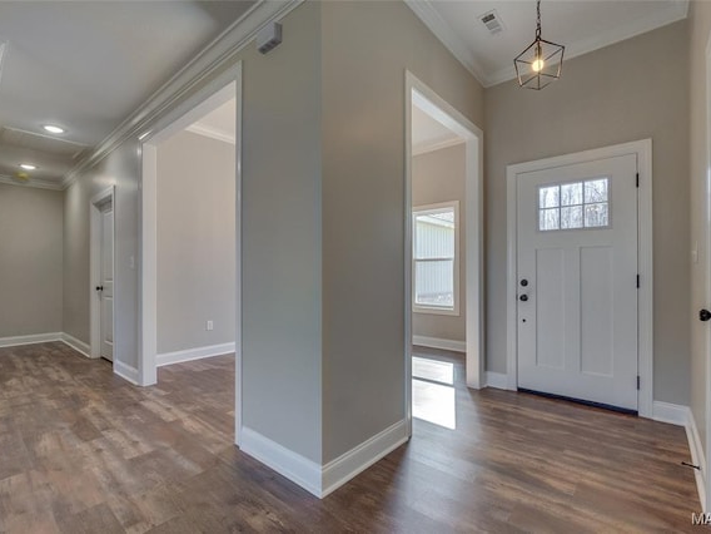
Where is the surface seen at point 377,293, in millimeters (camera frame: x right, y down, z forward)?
(144, 171, 2277)

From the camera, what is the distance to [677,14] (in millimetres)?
2560

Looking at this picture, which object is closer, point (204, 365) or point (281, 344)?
point (281, 344)

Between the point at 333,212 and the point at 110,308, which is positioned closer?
the point at 333,212

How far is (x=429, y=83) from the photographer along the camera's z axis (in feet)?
9.12

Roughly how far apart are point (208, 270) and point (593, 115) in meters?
4.76

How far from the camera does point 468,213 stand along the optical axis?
3540mm

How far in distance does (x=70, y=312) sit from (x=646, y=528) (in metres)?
7.82

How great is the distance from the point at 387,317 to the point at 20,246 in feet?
24.0

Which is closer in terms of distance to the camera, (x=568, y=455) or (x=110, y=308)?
(x=568, y=455)

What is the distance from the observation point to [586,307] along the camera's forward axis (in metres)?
2.99

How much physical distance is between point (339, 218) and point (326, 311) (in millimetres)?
521

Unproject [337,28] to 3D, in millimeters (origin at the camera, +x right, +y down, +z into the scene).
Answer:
(-97, -1331, 2011)

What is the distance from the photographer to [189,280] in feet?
16.0

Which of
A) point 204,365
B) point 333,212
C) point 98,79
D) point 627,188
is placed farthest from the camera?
point 204,365

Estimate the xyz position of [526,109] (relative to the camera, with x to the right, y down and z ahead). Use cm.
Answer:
(163, -149, 333)

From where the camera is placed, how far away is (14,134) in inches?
180

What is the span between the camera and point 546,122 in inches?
127

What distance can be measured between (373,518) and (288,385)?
802mm

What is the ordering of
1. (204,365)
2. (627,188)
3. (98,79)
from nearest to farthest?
(627,188)
(98,79)
(204,365)

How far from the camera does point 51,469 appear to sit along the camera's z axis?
2260 millimetres

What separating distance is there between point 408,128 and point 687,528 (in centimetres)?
260

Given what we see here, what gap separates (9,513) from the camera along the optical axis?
186 cm
